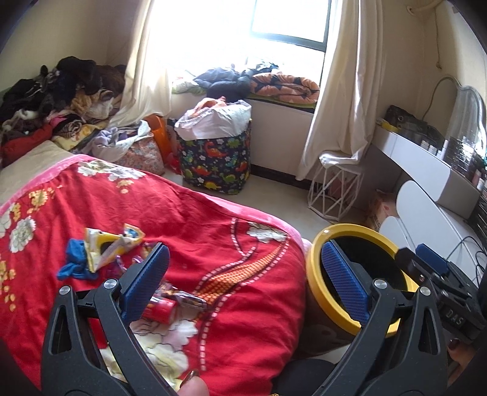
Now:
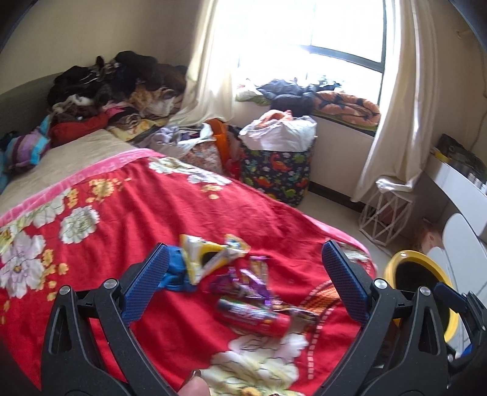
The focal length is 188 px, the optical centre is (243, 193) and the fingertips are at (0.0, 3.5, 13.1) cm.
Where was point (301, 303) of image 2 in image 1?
[196, 288]
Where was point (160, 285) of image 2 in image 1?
[66, 273]
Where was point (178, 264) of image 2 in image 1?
[80, 255]
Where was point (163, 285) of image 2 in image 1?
[69, 274]
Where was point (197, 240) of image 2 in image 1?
[95, 232]
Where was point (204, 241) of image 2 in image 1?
[101, 232]
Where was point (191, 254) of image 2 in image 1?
[91, 245]
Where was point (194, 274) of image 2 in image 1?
[93, 263]
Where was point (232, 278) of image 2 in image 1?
[119, 265]
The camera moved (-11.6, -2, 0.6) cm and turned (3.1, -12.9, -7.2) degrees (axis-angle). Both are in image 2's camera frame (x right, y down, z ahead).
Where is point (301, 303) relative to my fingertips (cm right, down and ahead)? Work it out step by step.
In image 1: (196, 288)
Lens distortion: too large to triangulate
Depth by eye ≈ 22.8 cm
Right of the camera ≈ 8.4 cm
Down from the camera ≈ 15.7 cm
Offset = (right, down, depth) - fingertips = (8.4, 15.7, 22.8) - (0.0, 3.5, 13.1) = (8.4, 12.2, 9.7) cm
Between the fingers? no
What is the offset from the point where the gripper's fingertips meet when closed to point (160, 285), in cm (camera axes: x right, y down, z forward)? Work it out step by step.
In image 1: (66, 273)
Lens distortion: too large to triangulate
Depth by eye ≈ 19.3 cm
Right of the camera ≈ -10.0 cm
Down from the camera ≈ 11.1 cm
Offset = (right, down, depth) - fingertips = (-10.0, 11.1, 19.3) - (0.0, 3.5, 13.1) = (-10.0, 7.6, 6.2) cm
Between the fingers? no
